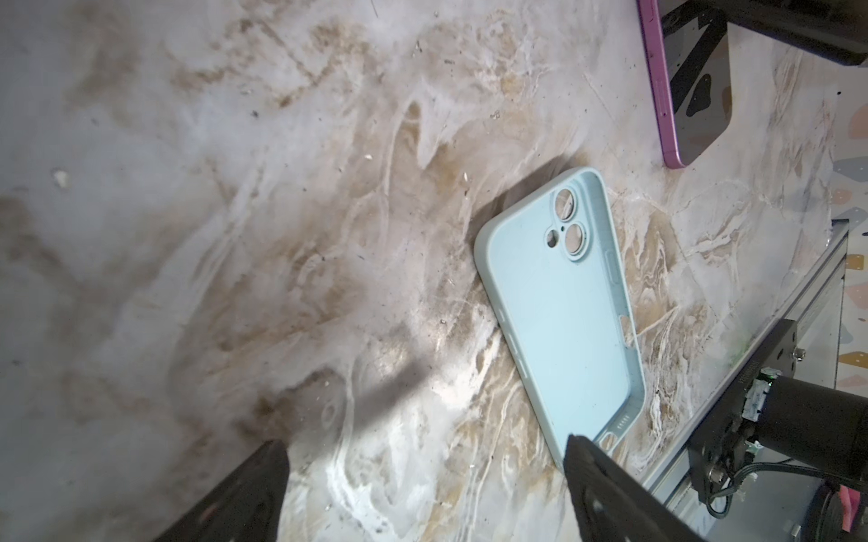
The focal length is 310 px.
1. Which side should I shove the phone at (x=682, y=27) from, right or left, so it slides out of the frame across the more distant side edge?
Right
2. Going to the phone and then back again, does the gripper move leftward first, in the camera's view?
No
